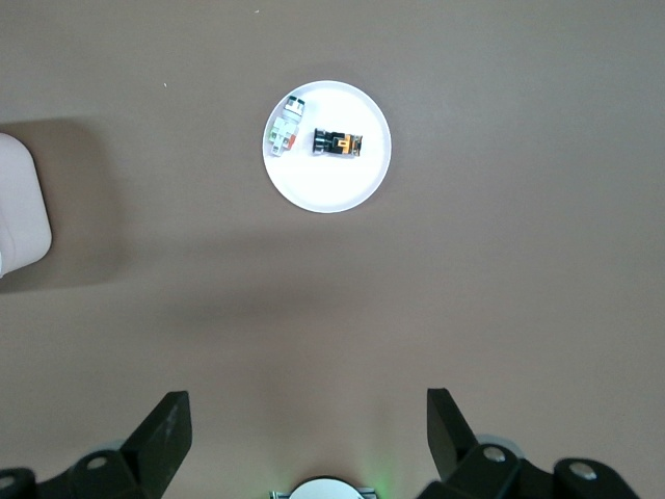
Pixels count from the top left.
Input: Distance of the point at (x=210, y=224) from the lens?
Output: 62.0 cm
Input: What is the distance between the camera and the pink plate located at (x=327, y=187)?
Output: 60.2 cm
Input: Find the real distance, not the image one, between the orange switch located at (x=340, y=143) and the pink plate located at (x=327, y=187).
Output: 6.9 cm
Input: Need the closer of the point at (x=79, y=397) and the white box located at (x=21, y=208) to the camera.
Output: the white box located at (x=21, y=208)
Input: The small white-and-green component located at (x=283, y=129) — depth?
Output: 55.4 cm
